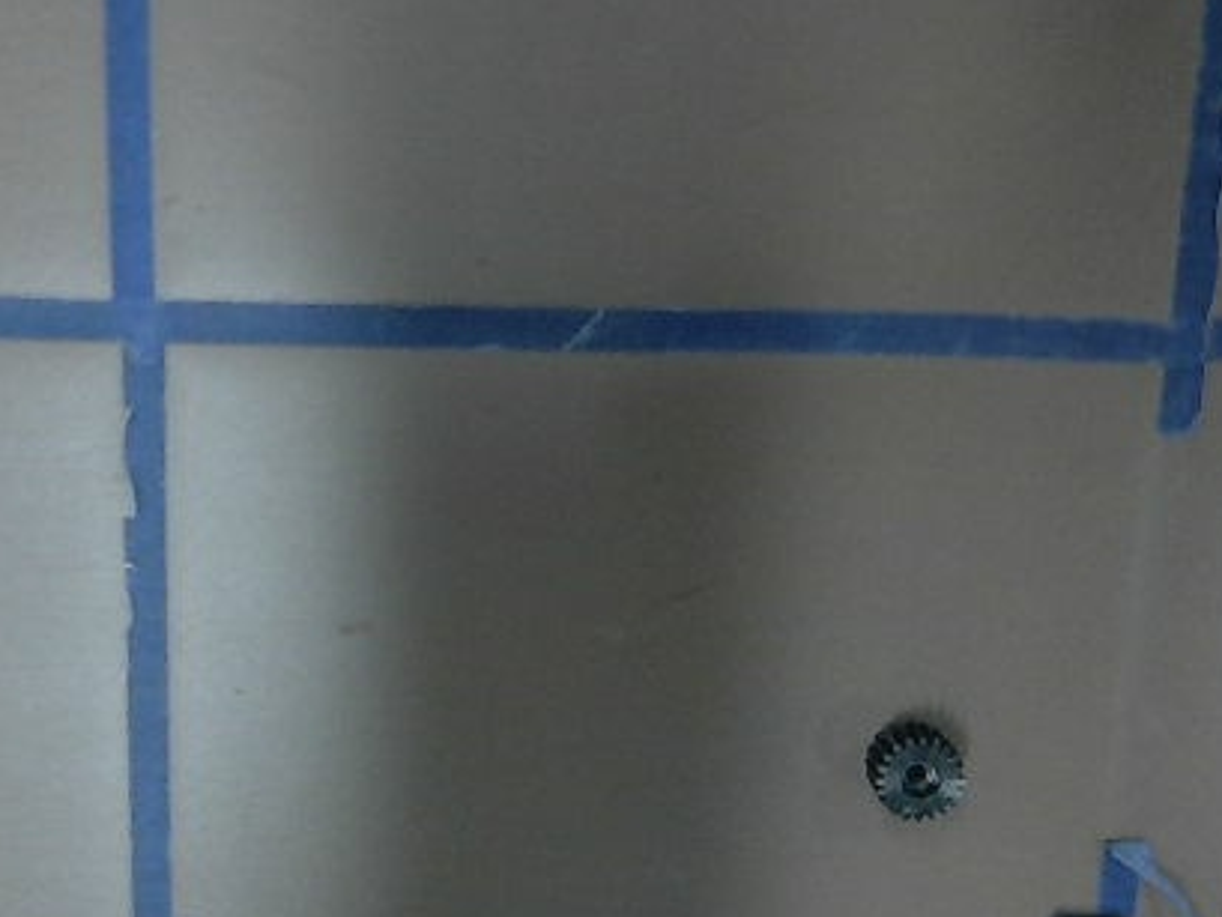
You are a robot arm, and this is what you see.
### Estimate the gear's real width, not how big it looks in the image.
25 millimetres

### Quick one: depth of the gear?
336 millimetres

